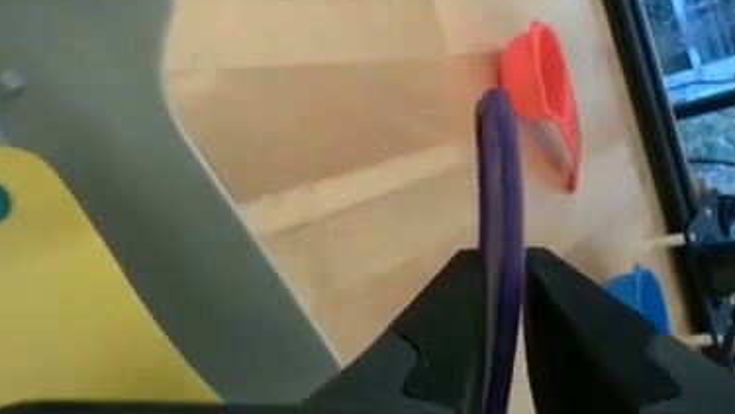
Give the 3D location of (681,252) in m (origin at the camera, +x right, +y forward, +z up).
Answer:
(0.332, 0.643, -0.049)

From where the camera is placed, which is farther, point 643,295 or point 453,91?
point 643,295

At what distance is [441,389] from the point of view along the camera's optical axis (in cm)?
6.2

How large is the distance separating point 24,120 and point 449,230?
0.209 m

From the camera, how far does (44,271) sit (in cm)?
11.9

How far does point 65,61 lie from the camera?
0.137 metres

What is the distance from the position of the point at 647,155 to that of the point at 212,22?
1.735ft

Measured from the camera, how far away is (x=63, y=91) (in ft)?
0.467

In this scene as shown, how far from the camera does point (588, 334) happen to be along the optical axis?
0.072m

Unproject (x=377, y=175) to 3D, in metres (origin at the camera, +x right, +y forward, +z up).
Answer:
(0.005, 0.283, 0.014)

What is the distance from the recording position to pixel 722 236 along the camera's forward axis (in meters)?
0.673

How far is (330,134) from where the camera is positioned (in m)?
0.263

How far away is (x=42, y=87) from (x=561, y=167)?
37.3 cm

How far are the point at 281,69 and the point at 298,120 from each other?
0.068 feet

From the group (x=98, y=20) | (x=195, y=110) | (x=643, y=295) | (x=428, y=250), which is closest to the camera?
(x=98, y=20)

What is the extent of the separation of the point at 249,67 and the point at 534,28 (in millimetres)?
202

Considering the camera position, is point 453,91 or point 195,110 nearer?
point 195,110

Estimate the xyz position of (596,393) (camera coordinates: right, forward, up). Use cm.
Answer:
(2.5, 6.7, -2.0)

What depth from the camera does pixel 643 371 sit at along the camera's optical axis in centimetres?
6.3

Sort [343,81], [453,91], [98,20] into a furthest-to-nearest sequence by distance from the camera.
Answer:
[453,91] > [343,81] > [98,20]

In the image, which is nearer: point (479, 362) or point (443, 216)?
point (479, 362)

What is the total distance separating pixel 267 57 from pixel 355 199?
6.7cm

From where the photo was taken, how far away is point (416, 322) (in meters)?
0.078
